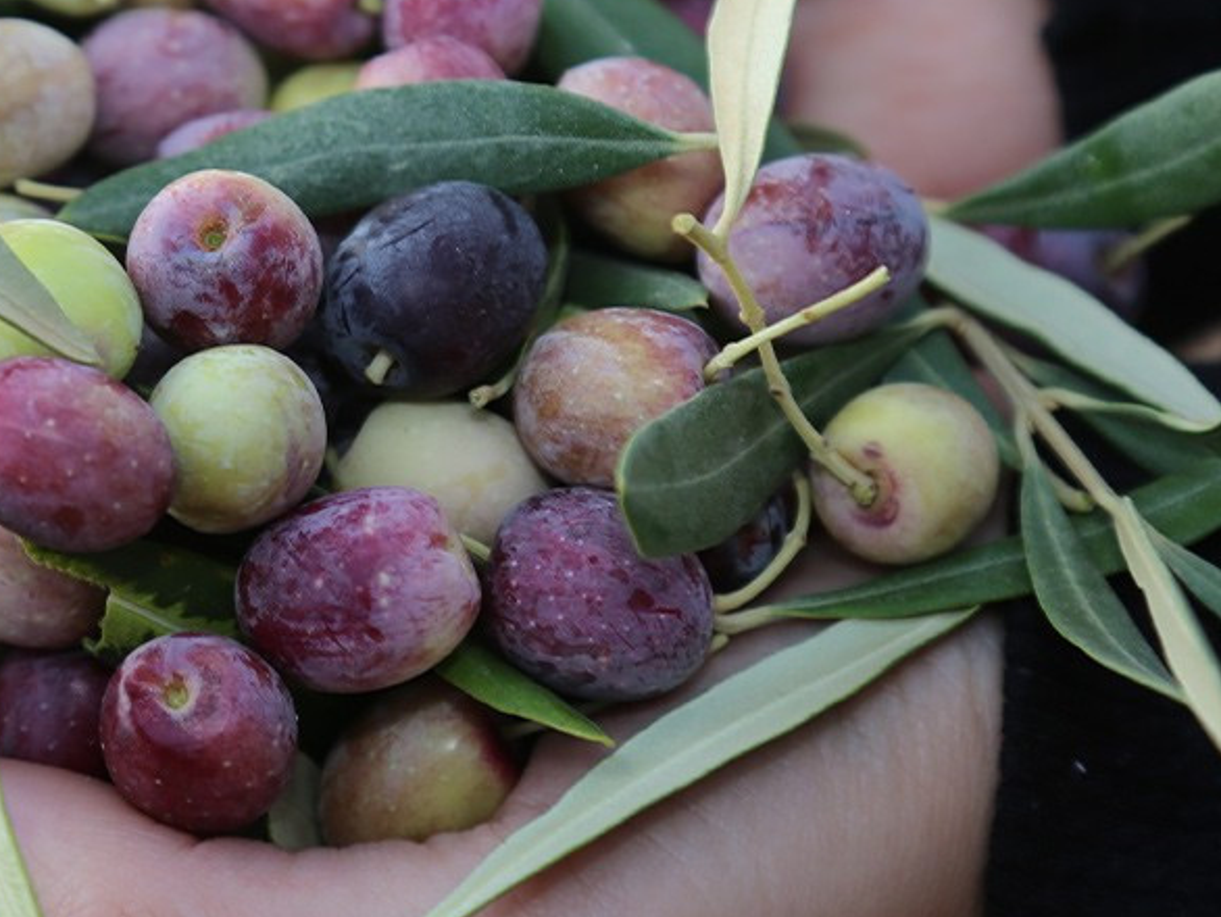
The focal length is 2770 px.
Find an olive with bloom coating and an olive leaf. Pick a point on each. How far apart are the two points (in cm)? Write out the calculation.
Olive with bloom coating: pixel (359, 590), depth ≈ 23.2 cm
Olive leaf: pixel (405, 149), depth ≈ 25.3 cm
Gap in the image plane ≈ 3.8 cm
Depth gap = 25.3 − 23.2 = 2.1 cm
Distance = √(gap in the image plane² + depth gap²) = √(3.8² + 2.1²) = 4.3 cm
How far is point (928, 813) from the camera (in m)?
0.260
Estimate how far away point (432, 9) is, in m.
0.276
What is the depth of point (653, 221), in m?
0.265
